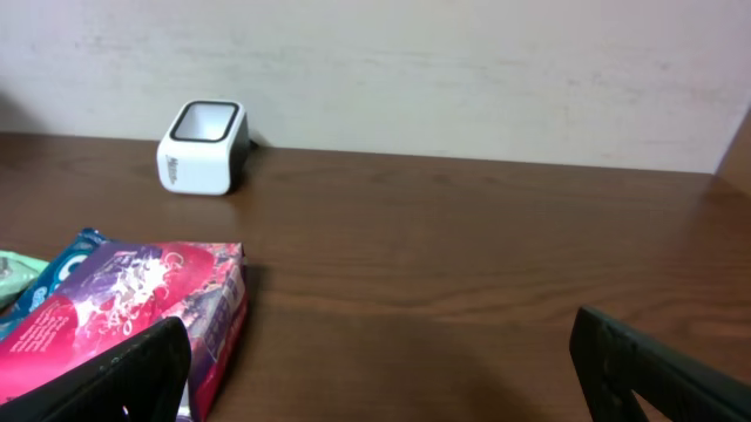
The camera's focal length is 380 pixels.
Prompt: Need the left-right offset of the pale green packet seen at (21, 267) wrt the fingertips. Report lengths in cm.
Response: left 29.5

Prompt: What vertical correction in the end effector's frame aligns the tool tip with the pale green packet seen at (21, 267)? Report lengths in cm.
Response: down 10.4

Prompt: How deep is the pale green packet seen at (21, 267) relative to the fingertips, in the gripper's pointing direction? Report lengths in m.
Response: 0.193

